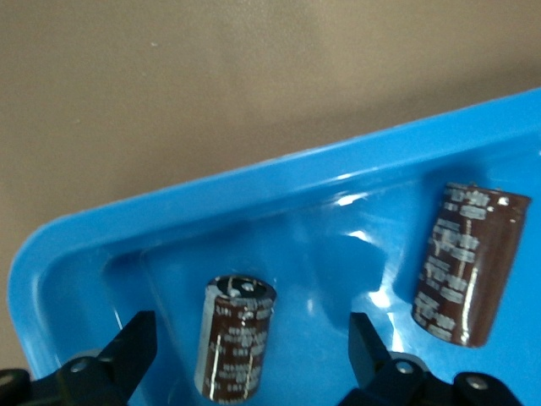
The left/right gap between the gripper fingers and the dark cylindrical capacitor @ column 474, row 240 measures 3 in to the right.
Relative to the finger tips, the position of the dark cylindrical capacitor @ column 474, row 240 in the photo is higher.
